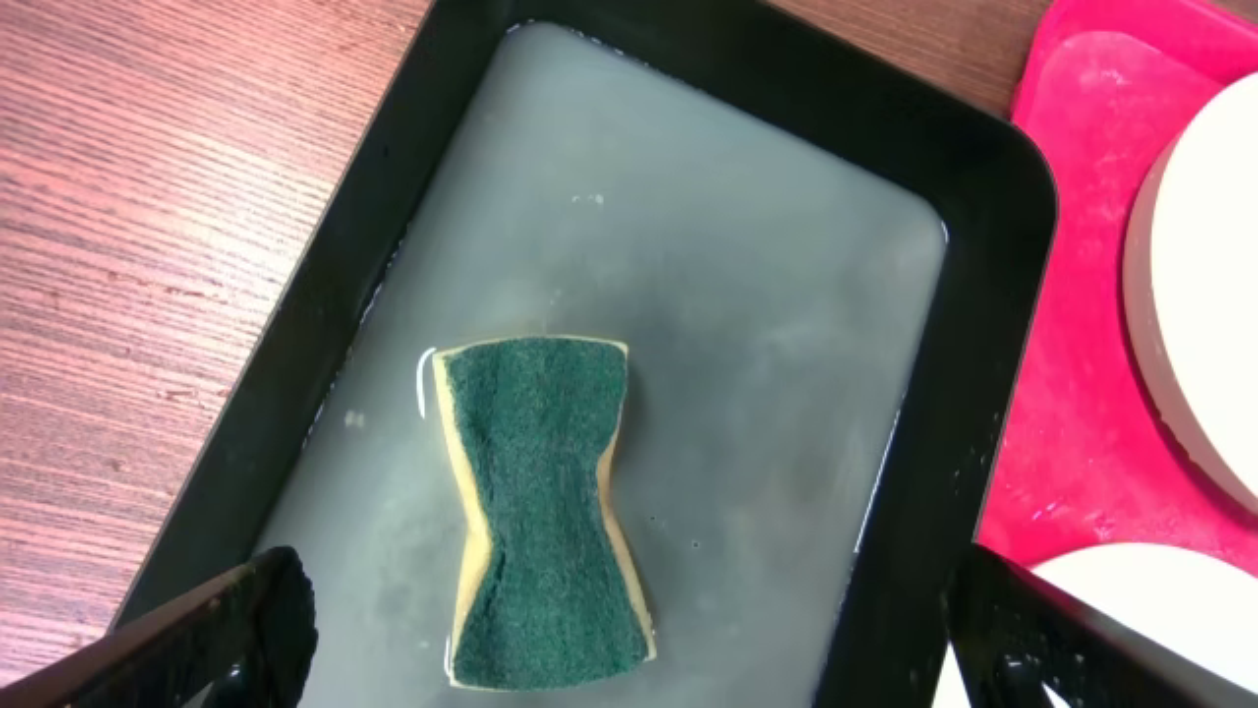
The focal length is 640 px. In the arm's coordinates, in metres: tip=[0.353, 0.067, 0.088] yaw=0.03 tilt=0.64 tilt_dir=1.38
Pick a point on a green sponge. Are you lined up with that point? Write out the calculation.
Green sponge: pixel (553, 622)
Spot straight below the gripper: (581, 529)
Gap right in the image: about -0.008 m
Gap up in the image: about -0.023 m
Image right, in the arm's axes = (cos(yaw), sin(yaw)) = (cos(0.03), sin(0.03)) = (1.000, 0.030)
Image up, in the arm's axes = (-sin(yaw), cos(yaw)) = (-0.030, 1.000)
Move = gap right * image right + gap up * image up = -0.008 * (1.000, 0.030) + (-0.023) * (-0.030, 1.000) = (-0.007, -0.023) m
Goal = tip + move = (0.353, 0.067) + (-0.007, -0.023) = (0.346, 0.044) m
Length of the move = sqrt((-0.007)^2 + (-0.023)^2) = 0.024 m
Lined up (within 0.02 m)? 0.024 >= 0.02, so no
